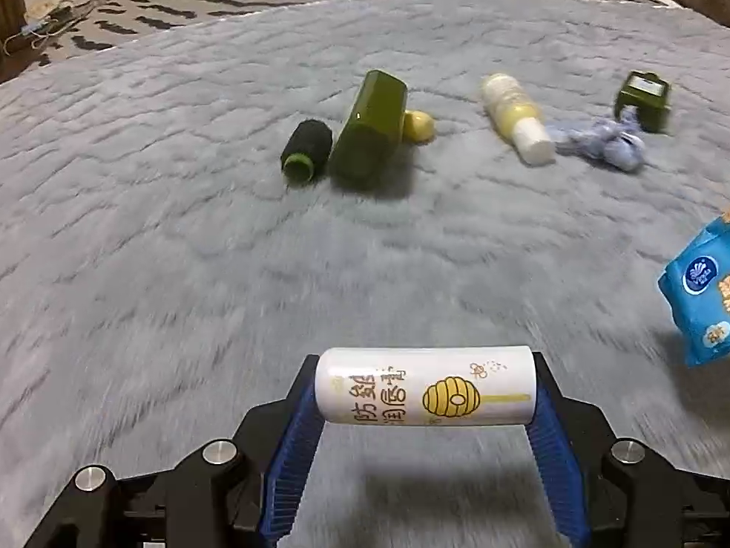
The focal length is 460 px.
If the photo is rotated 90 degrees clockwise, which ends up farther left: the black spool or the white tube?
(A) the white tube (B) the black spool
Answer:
(A)
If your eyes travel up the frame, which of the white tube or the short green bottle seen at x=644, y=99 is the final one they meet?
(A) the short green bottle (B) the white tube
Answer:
(A)
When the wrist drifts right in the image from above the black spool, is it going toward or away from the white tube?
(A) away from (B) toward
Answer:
(B)
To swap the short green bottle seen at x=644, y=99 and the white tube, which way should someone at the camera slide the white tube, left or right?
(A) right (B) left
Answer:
(A)
